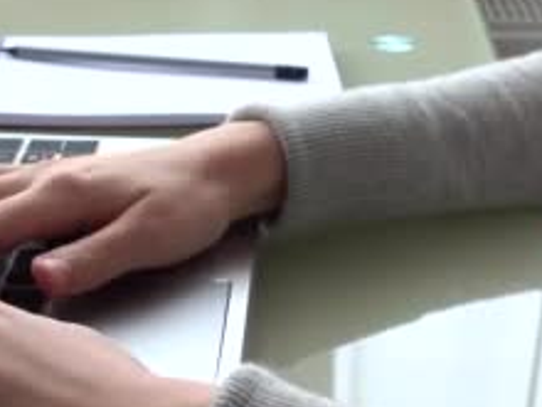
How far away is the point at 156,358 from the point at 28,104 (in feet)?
1.11

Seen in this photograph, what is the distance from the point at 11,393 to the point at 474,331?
9.0 inches

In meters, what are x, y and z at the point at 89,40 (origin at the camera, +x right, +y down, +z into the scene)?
(-0.12, -0.11, 1.03)

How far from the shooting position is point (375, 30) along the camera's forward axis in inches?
42.8

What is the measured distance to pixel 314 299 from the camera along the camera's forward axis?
0.69 metres

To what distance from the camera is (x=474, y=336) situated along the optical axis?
2.13 feet

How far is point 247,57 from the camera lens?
0.99 metres

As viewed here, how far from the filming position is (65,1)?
1157mm

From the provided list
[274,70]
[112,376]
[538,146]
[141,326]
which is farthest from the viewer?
[274,70]

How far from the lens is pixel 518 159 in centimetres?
79

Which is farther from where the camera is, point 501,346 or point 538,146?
point 538,146

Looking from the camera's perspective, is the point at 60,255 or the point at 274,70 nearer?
the point at 60,255

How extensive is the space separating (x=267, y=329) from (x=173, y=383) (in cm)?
14

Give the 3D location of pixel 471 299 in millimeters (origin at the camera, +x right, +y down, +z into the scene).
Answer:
(93, 45, 686)

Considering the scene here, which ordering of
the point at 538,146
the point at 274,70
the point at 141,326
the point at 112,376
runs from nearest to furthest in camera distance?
the point at 112,376 < the point at 141,326 < the point at 538,146 < the point at 274,70

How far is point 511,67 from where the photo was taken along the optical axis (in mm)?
835

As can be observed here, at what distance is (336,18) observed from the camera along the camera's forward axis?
1.11 metres

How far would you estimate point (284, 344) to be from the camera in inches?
25.4

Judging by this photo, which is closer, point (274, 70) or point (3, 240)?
point (3, 240)

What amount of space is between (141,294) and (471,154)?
0.21m

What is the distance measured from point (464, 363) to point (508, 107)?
223 mm

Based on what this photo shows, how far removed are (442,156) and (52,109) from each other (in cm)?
25

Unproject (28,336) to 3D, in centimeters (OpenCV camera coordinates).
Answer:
(-9, 5, 55)
